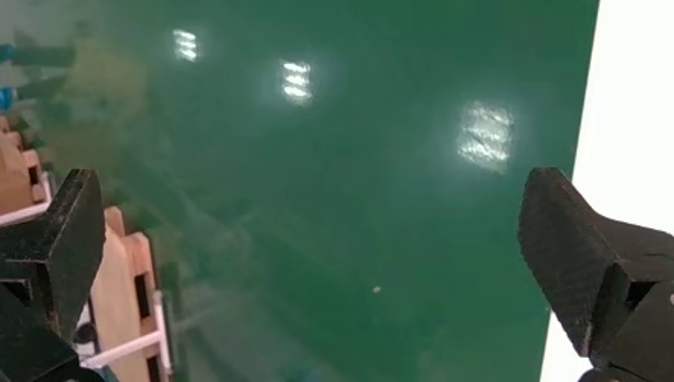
Input: From the camera, how far is the surface at (553, 241)? I need it in millimetres.
Output: 145 mm
Input: Need to know the nearer one: the surface at (574, 318) or the surface at (543, 11).
Output: The surface at (574, 318)
Input: How much distance separates the camera from the surface at (515, 338)? I need it in millimetres.
Output: 446 mm
Input: Is the surface at (610, 32) in excess of 140 mm from the lens? (Y/N)
Output: Y
Input: Is the surface at (645, 19) further away from the camera than the surface at (550, 26)? (Y/N)
Output: N
Input: Tell me how far it is between the surface at (550, 26) and the surface at (543, 11). I need it in millimetres.
Output: 9 mm
